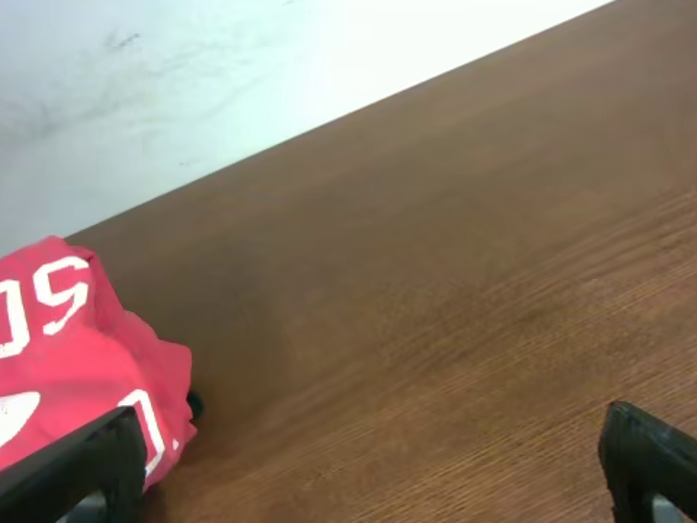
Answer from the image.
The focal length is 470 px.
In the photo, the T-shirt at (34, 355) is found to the left of the gripper.
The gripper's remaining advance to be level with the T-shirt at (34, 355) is 5 inches.
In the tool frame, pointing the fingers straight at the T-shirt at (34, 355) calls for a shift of 7 inches left and 3 inches down.
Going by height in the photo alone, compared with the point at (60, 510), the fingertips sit higher.
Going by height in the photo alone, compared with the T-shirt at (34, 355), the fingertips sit lower.
